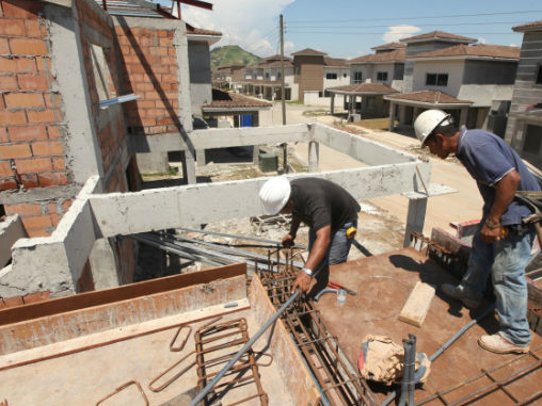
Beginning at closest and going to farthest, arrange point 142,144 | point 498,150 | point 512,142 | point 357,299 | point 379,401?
point 379,401 < point 498,150 < point 357,299 < point 142,144 < point 512,142

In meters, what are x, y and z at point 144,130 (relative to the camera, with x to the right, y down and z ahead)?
(-3.03, -1.75, 8.66)

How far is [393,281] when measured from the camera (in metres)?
3.66

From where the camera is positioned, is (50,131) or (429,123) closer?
(429,123)

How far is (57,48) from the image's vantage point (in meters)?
3.97

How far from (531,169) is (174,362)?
336 centimetres

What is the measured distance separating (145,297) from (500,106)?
24584 millimetres

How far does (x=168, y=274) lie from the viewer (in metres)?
7.80

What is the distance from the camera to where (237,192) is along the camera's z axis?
4.67 m

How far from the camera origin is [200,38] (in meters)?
16.8

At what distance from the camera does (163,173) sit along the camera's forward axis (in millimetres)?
16058

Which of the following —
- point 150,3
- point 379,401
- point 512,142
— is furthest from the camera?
point 512,142

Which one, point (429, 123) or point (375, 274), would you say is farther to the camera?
point (375, 274)

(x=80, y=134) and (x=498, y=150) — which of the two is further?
(x=80, y=134)

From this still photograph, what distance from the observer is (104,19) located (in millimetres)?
6464

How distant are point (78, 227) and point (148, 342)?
4.86 feet

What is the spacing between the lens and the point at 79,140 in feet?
14.1

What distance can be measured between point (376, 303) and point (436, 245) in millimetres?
1389

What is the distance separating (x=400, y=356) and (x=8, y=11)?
489 cm

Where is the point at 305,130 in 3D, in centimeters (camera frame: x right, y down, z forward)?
(107, -222, 1085)

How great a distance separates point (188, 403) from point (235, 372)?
363 mm

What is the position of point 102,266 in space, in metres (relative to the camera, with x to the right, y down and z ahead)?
(-2.43, 0.93, 5.23)

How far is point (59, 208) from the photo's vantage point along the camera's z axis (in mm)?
4562
